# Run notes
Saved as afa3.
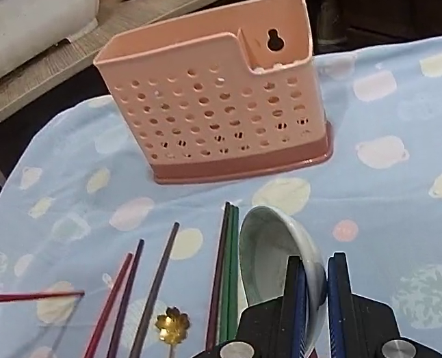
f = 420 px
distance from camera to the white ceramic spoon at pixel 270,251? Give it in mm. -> 143
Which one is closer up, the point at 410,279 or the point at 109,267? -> point at 410,279
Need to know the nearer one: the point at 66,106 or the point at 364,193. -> point at 364,193
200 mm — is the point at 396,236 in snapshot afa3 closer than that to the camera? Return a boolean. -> false
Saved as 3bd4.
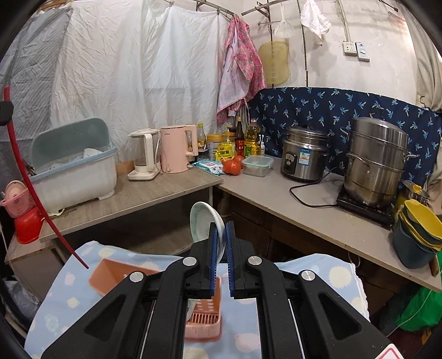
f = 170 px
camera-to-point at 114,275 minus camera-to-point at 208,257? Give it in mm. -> 127
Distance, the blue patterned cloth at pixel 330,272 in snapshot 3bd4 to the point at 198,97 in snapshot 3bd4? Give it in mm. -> 1096
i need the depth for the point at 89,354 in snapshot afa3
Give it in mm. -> 313
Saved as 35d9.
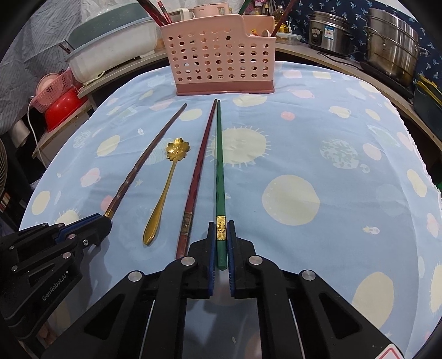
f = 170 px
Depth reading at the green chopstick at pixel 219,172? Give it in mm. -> 159
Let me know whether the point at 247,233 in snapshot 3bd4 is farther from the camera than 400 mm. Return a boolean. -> true
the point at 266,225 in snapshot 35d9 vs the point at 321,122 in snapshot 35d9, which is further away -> point at 321,122 in snapshot 35d9
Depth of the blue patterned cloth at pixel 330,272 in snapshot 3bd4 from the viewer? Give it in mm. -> 301
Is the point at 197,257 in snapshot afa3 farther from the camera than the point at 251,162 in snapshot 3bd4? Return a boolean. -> false
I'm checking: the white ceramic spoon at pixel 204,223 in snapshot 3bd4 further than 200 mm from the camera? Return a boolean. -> false
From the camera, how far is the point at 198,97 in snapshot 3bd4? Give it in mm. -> 979
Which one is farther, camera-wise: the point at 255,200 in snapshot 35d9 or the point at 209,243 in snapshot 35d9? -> point at 255,200 in snapshot 35d9
